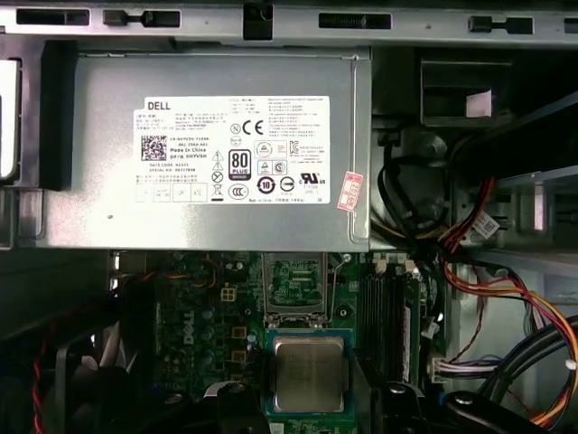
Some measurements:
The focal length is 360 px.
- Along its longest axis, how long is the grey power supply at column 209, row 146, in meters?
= 0.117
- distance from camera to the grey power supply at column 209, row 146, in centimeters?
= 14.1
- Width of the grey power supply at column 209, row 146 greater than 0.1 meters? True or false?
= false
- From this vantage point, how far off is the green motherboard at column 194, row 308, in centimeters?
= 28.2
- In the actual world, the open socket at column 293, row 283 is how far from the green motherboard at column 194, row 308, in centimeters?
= 8.1
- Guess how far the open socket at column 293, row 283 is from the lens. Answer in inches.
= 11.1
